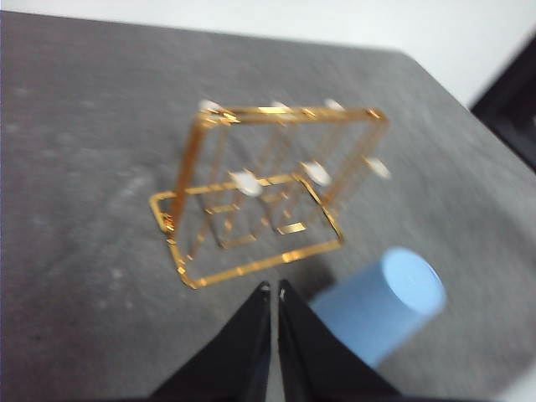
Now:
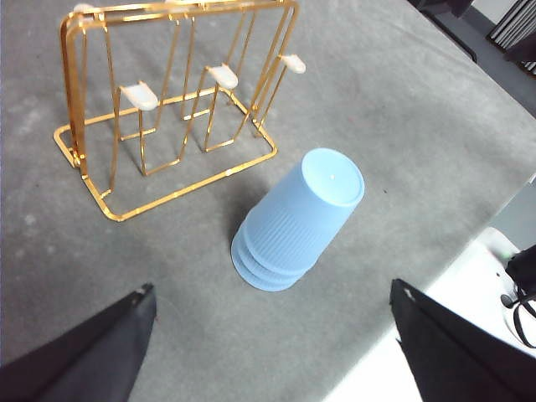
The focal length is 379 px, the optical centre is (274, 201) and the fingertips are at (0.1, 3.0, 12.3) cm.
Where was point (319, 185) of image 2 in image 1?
[401, 289]
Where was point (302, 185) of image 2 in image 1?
[382, 284]
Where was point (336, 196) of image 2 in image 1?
[417, 302]
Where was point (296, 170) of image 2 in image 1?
[374, 269]
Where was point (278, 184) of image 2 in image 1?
[350, 277]
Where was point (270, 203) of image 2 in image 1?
[344, 295]
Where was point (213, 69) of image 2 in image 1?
[308, 165]
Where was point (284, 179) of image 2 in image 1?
[357, 274]
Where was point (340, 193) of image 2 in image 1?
[420, 299]
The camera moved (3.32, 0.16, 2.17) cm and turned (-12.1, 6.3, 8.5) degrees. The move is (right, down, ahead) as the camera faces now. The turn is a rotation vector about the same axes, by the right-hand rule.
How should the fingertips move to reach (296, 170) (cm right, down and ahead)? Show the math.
In image 1: (374, 269)
Lens distortion: small
With the camera's turn undone = (374, 269) rotated by (12.1, -6.3, -8.5) degrees = (332, 176)
Shift in x = 332 − 296 = 36 px
Pixels from centre = 332 − 274 = 58 px
Depth = (focal length × move right − pixels from centre × move ahead) / shift = (379 × 3.32 − 58 × 2.17) / 36 = (1258.28 − 125.86) / 36 = 1132.42 / 36 = 31.5 cm
Right of the camera = (x − centre x) × depth / focal length = (296 − 274) × 31.5 / 379 = 1.8 cm
Down from the camera = (y − centre y) × depth / focal length = (170 − 201) × 31.5 / 379 = -2.6 cm
From the fingertips = (right, down, depth) − fingertips = (1.8, -2.6, 31.5) − (0.1, 3.0, 12.3) = (1.7, -5.6, 19.2) cm
Would closing now pinch that exact spot? no
